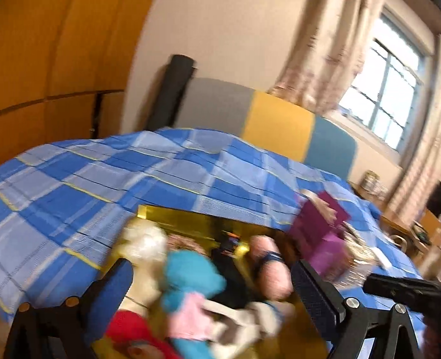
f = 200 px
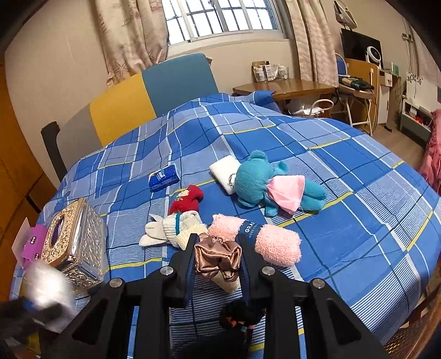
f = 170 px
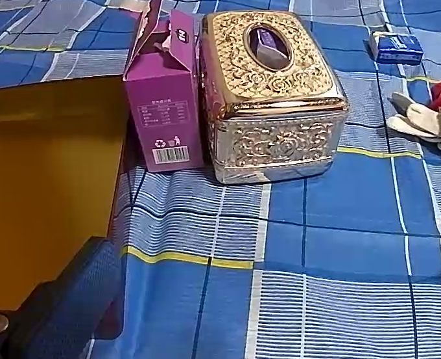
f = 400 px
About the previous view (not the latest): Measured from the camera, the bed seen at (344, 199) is 23 centimetres away.
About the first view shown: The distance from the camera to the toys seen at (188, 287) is 20 centimetres.
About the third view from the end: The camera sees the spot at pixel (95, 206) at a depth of 35 centimetres.
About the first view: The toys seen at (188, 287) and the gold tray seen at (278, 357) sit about 17 centimetres from each other.
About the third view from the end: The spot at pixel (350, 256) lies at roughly 27 centimetres from the camera.
